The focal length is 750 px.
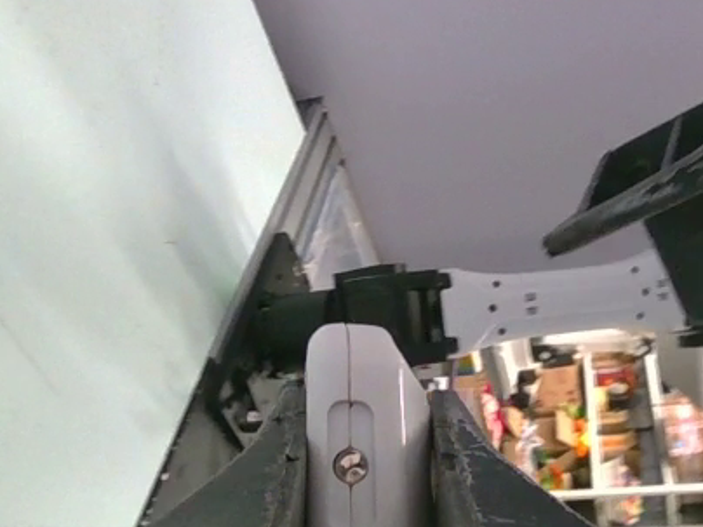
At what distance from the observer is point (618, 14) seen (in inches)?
27.33

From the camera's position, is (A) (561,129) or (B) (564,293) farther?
(A) (561,129)

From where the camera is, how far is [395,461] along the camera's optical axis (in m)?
0.111

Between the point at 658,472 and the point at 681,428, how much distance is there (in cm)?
28.3

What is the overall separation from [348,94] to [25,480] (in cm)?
53.6

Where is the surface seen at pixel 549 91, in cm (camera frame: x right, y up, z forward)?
(19.8, 17.2, 75.1)

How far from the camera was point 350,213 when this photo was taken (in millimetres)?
838

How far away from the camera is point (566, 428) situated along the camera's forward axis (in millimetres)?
4297

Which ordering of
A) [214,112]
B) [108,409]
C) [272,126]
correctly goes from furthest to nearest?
1. [272,126]
2. [214,112]
3. [108,409]

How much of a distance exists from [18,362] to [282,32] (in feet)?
1.607

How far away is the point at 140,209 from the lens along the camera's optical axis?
1.570 feet

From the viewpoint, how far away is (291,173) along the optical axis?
71.8 centimetres

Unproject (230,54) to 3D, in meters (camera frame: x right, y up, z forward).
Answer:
(-0.099, 0.172, 0.635)

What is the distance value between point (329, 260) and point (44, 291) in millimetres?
400

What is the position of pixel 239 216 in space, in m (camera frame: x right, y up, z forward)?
(-0.089, 0.037, 0.607)

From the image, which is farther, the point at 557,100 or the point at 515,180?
the point at 515,180

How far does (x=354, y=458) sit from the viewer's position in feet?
0.365

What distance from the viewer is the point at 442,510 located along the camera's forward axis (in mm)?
101

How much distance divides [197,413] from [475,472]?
0.426 metres

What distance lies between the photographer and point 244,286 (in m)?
0.589

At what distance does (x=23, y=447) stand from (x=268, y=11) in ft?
1.696

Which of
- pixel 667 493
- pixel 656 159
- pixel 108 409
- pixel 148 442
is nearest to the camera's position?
pixel 656 159
